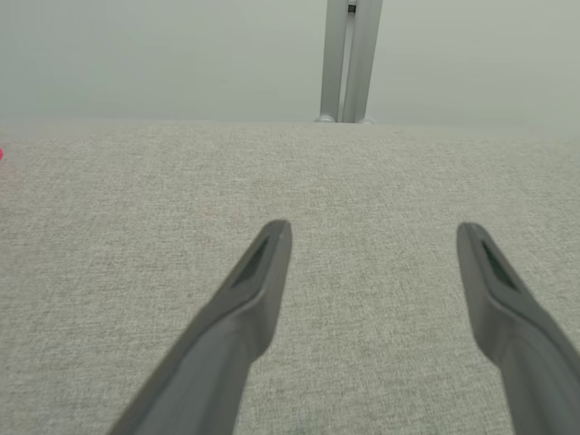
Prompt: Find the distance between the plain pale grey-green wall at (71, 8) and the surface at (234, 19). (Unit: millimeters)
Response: around 210 mm

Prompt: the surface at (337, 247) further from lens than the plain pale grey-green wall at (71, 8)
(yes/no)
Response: no

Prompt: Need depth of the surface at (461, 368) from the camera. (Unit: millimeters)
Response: around 168 mm

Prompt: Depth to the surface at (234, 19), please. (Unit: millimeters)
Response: around 611 mm

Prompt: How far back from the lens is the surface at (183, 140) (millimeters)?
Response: around 334 mm

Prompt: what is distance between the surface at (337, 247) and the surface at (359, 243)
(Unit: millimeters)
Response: around 14 mm

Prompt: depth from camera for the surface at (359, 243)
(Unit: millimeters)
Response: around 231 mm

